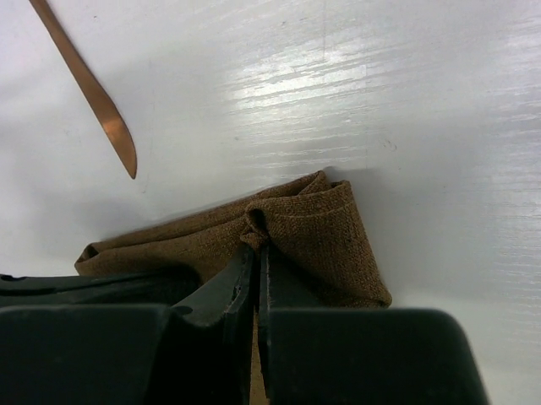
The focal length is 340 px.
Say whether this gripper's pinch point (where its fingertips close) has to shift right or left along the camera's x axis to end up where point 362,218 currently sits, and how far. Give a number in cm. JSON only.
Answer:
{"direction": "right", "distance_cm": 4.1}

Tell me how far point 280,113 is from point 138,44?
72mm

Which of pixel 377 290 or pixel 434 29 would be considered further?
pixel 377 290

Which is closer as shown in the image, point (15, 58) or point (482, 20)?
point (482, 20)

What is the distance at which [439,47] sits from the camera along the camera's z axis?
0.101 m

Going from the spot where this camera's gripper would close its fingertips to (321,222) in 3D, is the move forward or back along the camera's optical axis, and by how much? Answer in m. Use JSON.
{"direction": "back", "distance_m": 0.020}

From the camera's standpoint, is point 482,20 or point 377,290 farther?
point 377,290

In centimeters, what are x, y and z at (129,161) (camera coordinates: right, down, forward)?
(-7.4, -2.3, 17.4)

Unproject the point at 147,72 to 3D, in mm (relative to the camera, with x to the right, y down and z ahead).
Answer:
(-56, -59, 148)

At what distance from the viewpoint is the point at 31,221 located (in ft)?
0.779

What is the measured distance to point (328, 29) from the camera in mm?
112

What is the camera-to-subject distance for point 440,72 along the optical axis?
104 mm

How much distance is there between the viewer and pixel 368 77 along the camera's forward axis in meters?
0.113

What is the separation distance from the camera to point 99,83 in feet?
0.533

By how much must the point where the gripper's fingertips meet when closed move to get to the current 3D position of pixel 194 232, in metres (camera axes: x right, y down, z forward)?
(-0.033, -0.005, 0.018)

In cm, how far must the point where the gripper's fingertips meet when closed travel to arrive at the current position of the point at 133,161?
8.2

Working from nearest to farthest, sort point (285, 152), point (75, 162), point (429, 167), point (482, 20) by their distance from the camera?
point (482, 20) → point (429, 167) → point (285, 152) → point (75, 162)

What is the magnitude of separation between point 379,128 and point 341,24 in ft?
0.121

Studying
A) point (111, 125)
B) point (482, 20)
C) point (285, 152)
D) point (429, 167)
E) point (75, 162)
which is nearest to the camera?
point (482, 20)

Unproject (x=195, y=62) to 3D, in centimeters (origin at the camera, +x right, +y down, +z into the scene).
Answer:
(-3.2, -5.9, 13.7)

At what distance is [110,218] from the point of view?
199mm

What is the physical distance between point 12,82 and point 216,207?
0.144 meters

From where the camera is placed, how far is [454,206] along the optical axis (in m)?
0.117

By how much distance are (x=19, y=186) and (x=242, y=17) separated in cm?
20.1

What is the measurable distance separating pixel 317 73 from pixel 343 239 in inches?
2.46

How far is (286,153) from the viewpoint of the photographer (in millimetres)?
136

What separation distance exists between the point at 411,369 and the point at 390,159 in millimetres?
99
